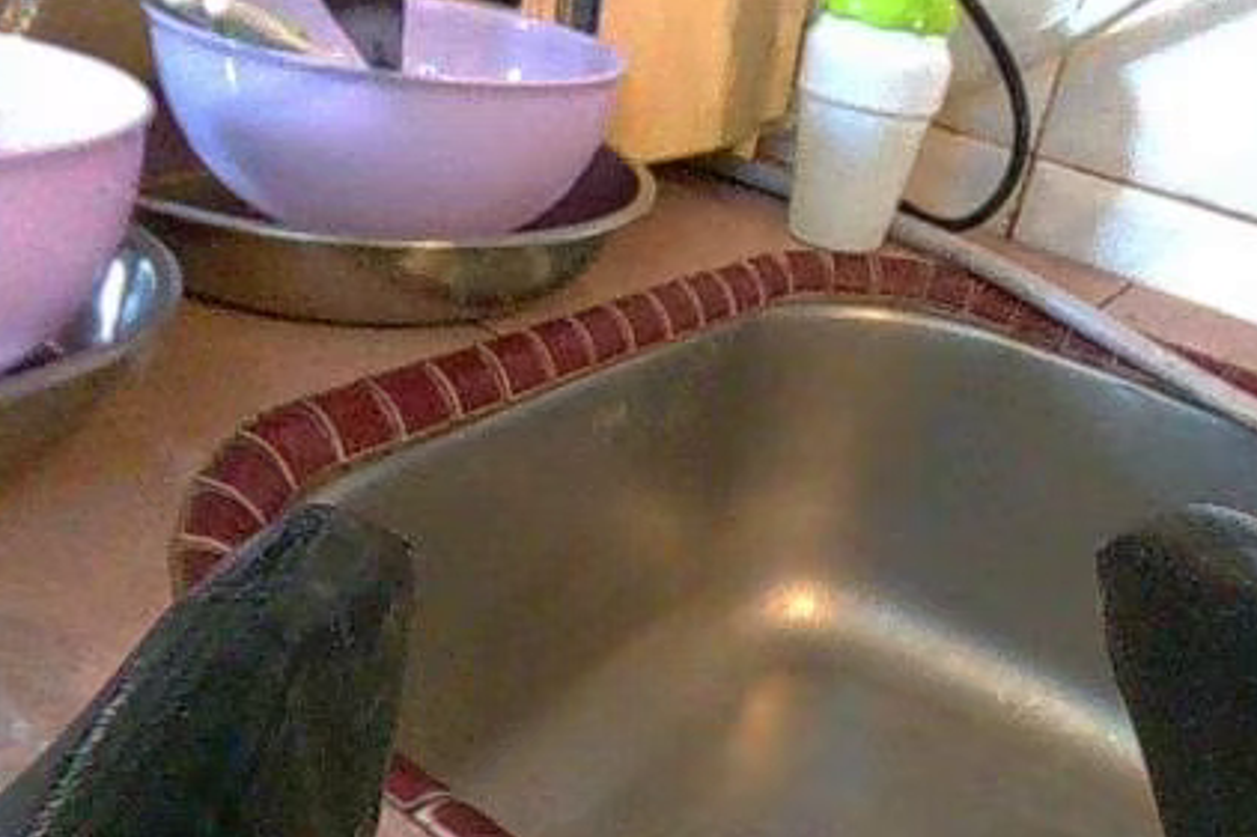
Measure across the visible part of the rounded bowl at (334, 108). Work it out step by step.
True size ≈ 12.1 cm
Edge pixels: (164, 94), (603, 131)
Apparent size = sqrt((603 - 164)^2 + (131 - 94)^2) = 441 px
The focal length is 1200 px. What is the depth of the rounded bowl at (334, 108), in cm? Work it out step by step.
Distance from the camera = focal length * true size / apparent size = 1200 * 12.1 / 441 = 32.9 cm
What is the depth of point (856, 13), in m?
0.412
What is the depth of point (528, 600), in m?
0.361
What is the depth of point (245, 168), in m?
0.321
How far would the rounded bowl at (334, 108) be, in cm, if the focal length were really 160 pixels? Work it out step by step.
Distance from the camera = focal length * true size / apparent size = 160 * 12.1 / 441 = 4.4 cm
